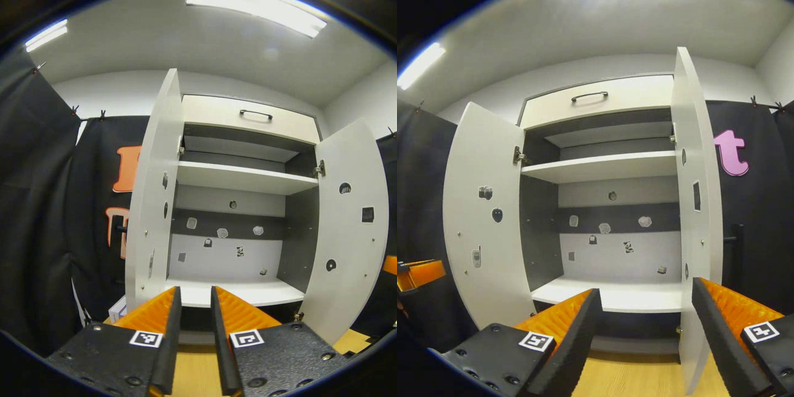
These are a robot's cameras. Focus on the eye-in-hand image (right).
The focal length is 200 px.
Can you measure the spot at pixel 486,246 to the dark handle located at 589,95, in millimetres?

About 580 millimeters.

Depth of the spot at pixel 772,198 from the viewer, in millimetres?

About 700 millimeters.

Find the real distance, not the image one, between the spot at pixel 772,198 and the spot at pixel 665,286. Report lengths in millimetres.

About 759 millimeters.

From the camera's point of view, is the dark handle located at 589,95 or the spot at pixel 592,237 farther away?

The spot at pixel 592,237.

